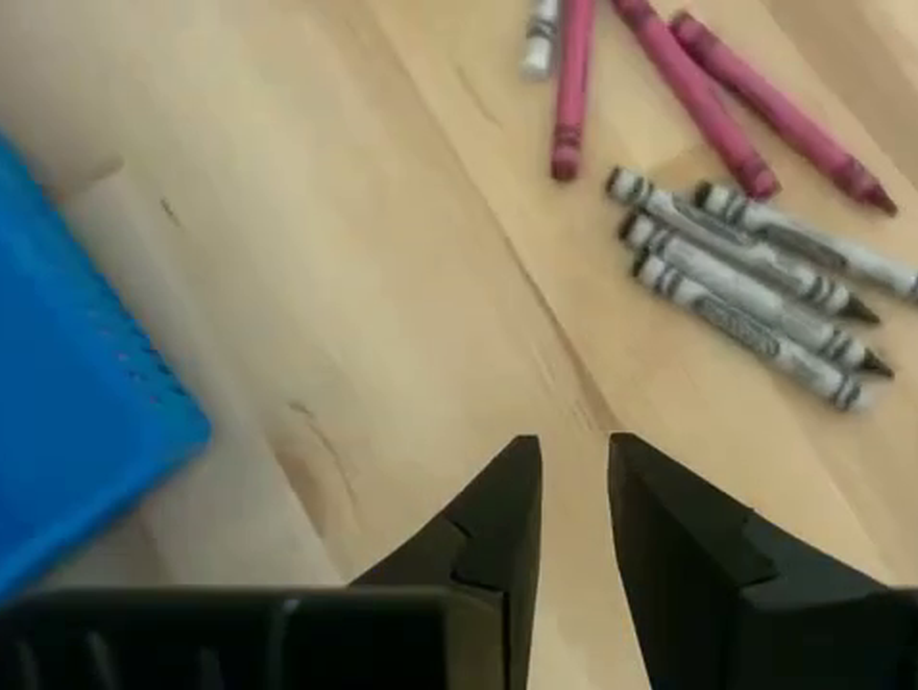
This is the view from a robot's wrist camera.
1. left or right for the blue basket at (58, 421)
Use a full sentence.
The blue basket at (58, 421) is positioned to the gripper's left.
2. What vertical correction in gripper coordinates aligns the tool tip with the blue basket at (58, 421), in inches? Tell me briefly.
You'd move 1.1 in down.
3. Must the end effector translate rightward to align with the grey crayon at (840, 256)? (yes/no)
Yes.
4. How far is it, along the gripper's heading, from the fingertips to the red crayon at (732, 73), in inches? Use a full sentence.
Along the tool axis, the red crayon at (732, 73) sits beyond the tool tip by 4.6 in.
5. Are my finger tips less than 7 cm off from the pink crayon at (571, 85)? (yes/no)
No.
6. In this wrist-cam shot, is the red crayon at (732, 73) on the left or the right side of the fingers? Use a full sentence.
Measured against the claw, the red crayon at (732, 73) lies right.
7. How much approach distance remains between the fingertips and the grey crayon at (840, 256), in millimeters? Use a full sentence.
The forward offset of the grey crayon at (840, 256) from the gripper's fingertips along the tool axis is 87 mm.
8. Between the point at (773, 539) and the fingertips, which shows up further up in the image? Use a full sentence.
The fingertips are further up in the image.
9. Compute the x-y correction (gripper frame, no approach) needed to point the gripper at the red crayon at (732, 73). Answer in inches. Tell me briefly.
You'd move 2.2 in right and 2.7 in up.
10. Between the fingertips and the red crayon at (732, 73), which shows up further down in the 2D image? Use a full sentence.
In the 2D image, the fingertips appear further down.
